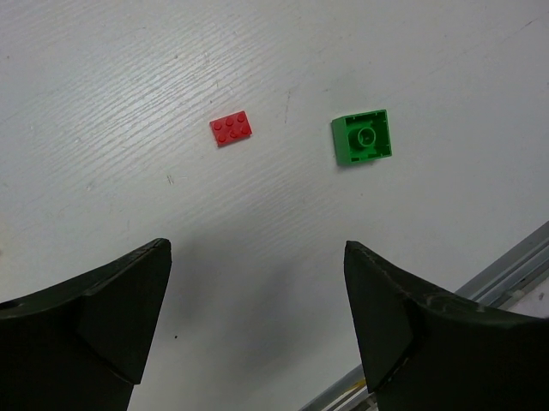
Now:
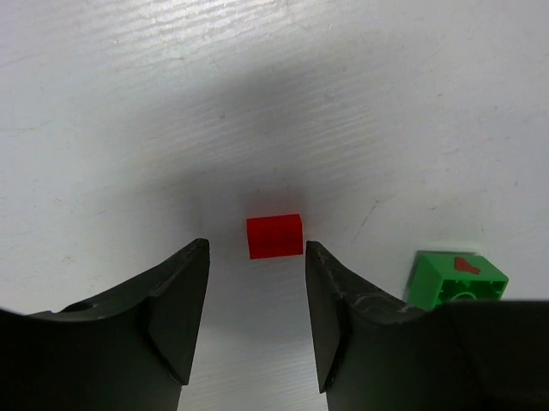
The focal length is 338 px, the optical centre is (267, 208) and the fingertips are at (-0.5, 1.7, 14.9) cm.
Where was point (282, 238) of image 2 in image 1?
[236, 129]
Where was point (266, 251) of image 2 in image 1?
[228, 140]
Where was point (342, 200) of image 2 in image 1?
[268, 97]
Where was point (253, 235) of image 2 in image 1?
[216, 132]
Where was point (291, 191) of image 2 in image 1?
[232, 97]
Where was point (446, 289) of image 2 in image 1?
[352, 135]
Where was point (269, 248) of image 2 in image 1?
[229, 138]
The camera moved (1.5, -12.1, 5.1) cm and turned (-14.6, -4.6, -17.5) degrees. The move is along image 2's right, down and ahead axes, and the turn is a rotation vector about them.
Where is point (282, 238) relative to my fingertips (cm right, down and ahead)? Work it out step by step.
Same point in image 1: (236, 129)
Lens distortion: small
Corrected for the turn = (236, 129) rotated by (14.6, 4.6, 17.5) degrees = (303, 29)
Disparity in y = 29 - 238 = -209 px
Pixels from centre = 29 - 208 = -179 px
Depth = (focal length * move down - pixels from centre * move ahead) / disparity = (338 * (-12.1) - (-179) * 5.1) / (-209) = (-4089.8 - (-912.9)) / (-209) = -3176.9 / (-209) = 15.2 cm
Right of the camera = (x - centre x) * depth / focal length = (282 - 267) * 15.2 / 338 = 0.7 cm
Down from the camera = (y - centre y) * depth / focal length = (238 - 208) * 15.2 / 338 = 1.3 cm
Offset = (right, down, depth) - fingertips = (0.7, 1.3, 15.2) - (-0.5, 1.7, 14.9) = (1.2, -0.4, 0.3) cm
Between the fingers? yes
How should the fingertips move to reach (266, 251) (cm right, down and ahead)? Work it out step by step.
Same point in image 1: (228, 140)
Lens distortion: small
Corrected for the turn = (228, 140) rotated by (14.6, 4.6, 17.5) degrees = (291, 40)
Disparity in y = 40 - 251 = -211 px
Pixels from centre = 40 - 208 = -168 px
Depth = (focal length * move down - pixels from centre * move ahead) / disparity = (338 * (-12.1) - (-168) * 5.1) / (-211) = (-4089.8 - (-856.8)) / (-211) = -3233 / (-211) = 15.3 cm
Right of the camera = (x - centre x) * depth / focal length = (266 - 267) * 15.3 / 338 = 0.0 cm
Down from the camera = (y - centre y) * depth / focal length = (251 - 208) * 15.3 / 338 = 1.9 cm
Offset = (right, down, depth) - fingertips = (0.0, 1.9, 15.3) - (-0.5, 1.7, 14.9) = (0.5, 0.2, 0.4) cm
Between the fingers? yes
